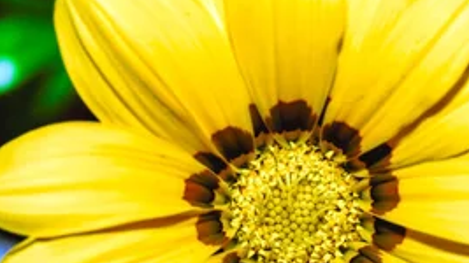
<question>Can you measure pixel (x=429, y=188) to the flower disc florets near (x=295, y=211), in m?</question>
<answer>approximately 0.022 m</answer>
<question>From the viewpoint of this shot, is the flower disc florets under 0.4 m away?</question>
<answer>yes</answer>
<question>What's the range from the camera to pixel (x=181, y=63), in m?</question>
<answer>approximately 0.178 m</answer>
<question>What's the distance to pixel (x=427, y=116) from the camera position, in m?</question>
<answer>approximately 0.182 m</answer>
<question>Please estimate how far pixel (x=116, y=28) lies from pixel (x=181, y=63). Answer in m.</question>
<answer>approximately 0.008 m</answer>
